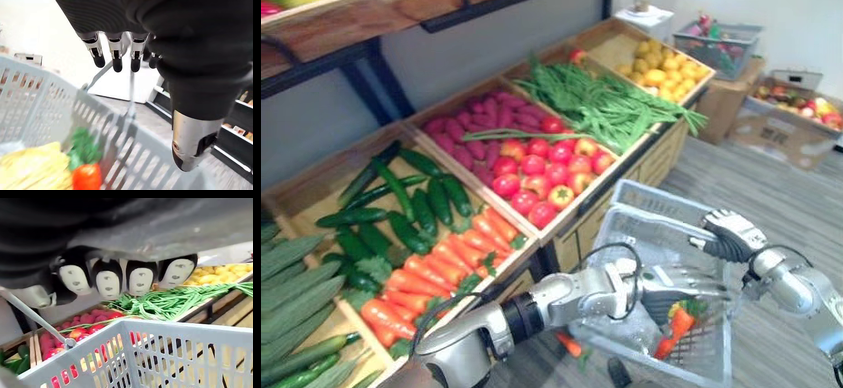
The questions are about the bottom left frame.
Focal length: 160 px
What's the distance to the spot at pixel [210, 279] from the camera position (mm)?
1074 millimeters
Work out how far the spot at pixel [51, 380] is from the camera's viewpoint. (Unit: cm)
19.8 centimeters
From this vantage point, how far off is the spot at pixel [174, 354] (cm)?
26.9 centimeters
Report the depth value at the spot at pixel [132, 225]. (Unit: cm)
6.2 centimeters
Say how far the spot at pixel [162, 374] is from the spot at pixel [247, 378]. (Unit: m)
0.115 meters
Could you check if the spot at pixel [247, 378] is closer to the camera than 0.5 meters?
Yes
